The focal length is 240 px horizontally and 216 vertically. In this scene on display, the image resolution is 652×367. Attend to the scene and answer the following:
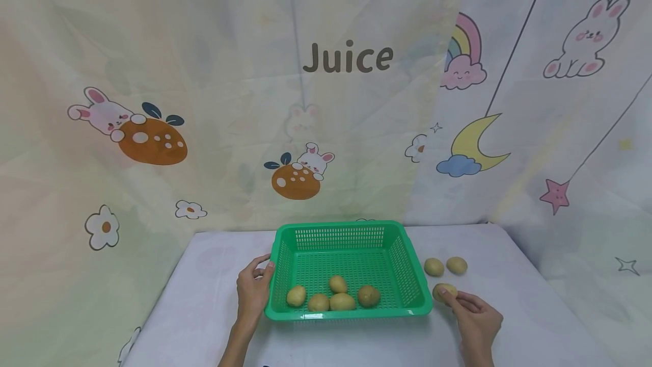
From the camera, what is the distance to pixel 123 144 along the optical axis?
1.665 ft

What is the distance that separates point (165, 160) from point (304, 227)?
0.389 meters

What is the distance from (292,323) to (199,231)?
44.6 centimetres

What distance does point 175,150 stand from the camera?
54.7 centimetres

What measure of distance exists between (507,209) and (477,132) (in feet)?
1.163

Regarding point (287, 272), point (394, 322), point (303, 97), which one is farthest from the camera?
point (287, 272)

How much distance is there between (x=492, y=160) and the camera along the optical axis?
2.010ft

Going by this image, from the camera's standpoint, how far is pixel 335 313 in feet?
1.783

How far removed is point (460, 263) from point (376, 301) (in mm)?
258

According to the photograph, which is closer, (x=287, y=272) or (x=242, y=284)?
(x=242, y=284)

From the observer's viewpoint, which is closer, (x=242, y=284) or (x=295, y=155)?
(x=242, y=284)

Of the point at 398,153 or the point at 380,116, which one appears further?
the point at 398,153

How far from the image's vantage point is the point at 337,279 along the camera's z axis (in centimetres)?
58.8

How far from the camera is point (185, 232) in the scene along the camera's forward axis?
0.726 metres

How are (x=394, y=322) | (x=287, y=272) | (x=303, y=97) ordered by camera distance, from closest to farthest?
(x=303, y=97), (x=394, y=322), (x=287, y=272)

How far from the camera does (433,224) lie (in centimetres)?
81.5

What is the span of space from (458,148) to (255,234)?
0.674m

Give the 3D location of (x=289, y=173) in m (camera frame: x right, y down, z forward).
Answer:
(-0.090, -0.027, 0.625)

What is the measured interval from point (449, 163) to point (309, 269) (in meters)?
0.492

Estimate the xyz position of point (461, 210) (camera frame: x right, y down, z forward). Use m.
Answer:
(0.442, 0.100, 0.764)

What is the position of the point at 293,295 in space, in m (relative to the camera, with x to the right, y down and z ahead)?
(-0.073, 0.297, 0.564)

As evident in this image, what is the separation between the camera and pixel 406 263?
57.9 cm

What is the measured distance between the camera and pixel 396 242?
638 millimetres
